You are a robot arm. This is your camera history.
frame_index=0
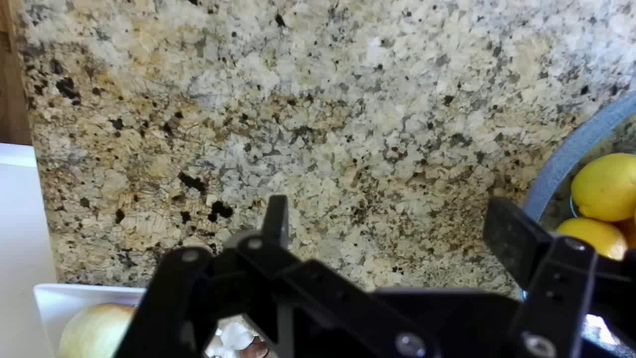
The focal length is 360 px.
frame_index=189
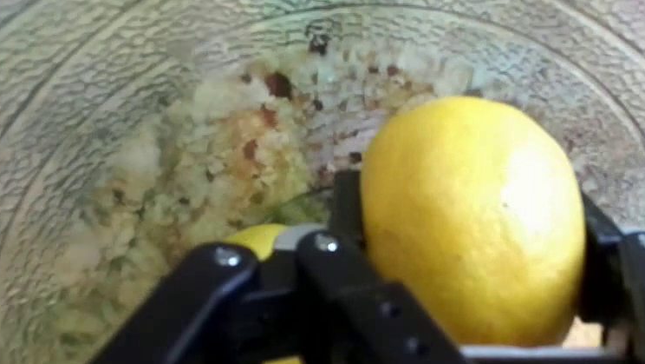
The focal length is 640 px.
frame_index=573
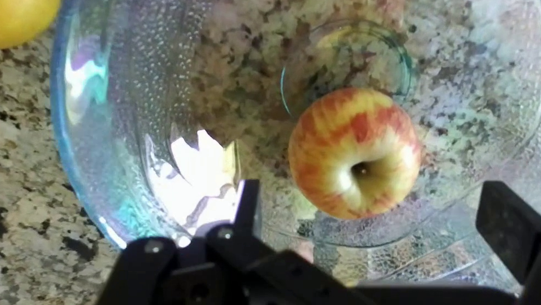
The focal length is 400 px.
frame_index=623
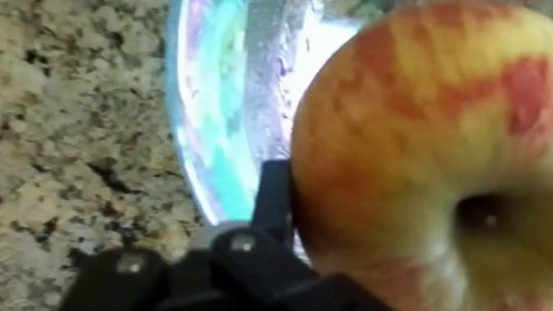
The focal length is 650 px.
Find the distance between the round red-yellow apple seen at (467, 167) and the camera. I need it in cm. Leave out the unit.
12.9
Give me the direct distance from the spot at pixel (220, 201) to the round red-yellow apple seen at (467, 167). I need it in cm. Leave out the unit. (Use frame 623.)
15.8
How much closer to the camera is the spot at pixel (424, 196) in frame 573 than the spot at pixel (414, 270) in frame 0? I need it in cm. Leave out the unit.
9.1
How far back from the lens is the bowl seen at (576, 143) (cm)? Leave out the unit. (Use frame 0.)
27.2
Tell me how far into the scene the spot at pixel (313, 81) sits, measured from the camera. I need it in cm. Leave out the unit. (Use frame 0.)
33.3
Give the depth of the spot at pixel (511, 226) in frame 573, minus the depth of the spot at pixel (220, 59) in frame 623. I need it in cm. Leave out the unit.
-13.1
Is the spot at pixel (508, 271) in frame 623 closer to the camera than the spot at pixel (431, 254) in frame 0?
Yes.
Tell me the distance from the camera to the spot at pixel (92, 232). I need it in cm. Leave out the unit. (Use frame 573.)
35.8
